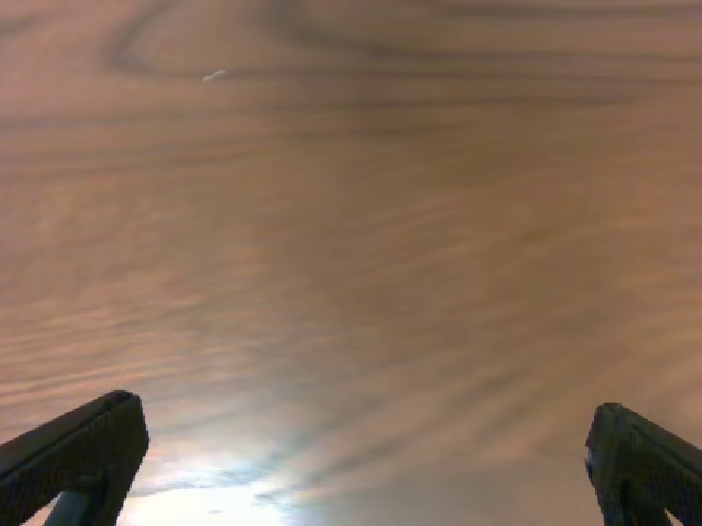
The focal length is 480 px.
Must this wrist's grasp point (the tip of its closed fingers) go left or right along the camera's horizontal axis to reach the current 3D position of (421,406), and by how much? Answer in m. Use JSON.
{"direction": "right", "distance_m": 0.037}

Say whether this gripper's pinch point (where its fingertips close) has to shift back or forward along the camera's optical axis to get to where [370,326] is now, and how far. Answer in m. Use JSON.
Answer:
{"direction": "forward", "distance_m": 0.169}

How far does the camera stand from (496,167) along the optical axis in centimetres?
27.0

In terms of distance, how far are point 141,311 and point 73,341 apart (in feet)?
0.13

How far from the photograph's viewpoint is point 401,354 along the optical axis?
0.866 feet

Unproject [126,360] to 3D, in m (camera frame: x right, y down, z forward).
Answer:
(-0.121, 0.052, 0.258)

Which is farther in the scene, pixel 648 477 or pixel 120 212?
pixel 120 212

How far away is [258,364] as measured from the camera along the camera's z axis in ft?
0.85

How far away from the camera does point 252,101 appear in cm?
26.6

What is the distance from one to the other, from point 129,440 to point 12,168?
235 mm

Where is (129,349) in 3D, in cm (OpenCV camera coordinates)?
(-11.9, 4.7, 25.8)

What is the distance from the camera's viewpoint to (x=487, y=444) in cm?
26.4

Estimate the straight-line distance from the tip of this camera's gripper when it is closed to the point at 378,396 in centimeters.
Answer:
17.3

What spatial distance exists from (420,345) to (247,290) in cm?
10.0

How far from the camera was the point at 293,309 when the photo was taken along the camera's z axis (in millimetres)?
263

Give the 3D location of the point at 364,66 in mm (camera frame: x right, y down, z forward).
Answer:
(8, -112, 269)

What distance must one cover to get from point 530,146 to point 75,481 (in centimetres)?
26.5

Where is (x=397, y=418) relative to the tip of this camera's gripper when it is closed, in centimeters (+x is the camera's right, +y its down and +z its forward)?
(2.3, 5.2, 16.8)

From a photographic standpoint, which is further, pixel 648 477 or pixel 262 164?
pixel 262 164

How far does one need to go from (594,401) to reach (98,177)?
30.4 cm

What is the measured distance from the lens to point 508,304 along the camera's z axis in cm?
26.7

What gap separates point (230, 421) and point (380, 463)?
0.281 ft

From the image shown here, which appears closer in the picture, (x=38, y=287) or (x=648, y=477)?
(x=648, y=477)

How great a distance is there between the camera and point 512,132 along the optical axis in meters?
0.27

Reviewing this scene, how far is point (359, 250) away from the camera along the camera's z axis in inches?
10.44
